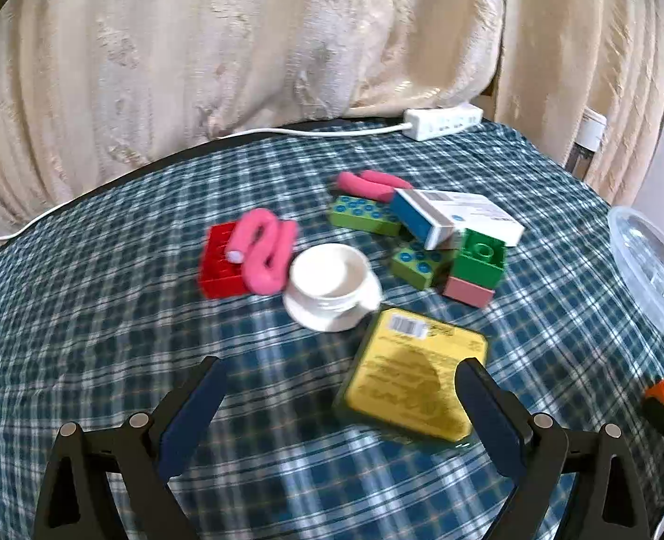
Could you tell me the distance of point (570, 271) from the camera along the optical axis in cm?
20.4

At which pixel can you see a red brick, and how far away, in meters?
(219, 263), 0.192 meters

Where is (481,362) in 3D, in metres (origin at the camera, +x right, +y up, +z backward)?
(0.076, -0.047, -0.127)

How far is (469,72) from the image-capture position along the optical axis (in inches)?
12.28

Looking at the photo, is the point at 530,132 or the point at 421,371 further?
the point at 530,132

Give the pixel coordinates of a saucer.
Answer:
(324,322)

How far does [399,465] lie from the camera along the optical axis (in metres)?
0.12

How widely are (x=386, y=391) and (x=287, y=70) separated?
15.70 inches

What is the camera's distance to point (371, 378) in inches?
4.99

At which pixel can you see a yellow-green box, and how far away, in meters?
[414, 376], 0.125 meters

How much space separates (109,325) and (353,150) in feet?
1.12

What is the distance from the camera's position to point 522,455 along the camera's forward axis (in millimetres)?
52

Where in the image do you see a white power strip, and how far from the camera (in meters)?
(443, 122), 0.391 meters

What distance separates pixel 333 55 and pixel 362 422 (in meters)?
0.40

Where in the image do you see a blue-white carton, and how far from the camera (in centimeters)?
(451, 216), 19.8 centimeters

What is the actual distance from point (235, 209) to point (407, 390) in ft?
0.78

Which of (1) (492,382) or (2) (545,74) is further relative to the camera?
(2) (545,74)

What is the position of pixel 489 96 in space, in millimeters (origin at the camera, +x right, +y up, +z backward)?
(334, 375, -470)

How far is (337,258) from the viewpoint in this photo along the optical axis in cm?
19.5

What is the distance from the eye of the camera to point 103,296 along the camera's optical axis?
204mm

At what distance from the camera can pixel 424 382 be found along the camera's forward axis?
122 mm

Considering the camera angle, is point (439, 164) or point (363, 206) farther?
point (439, 164)
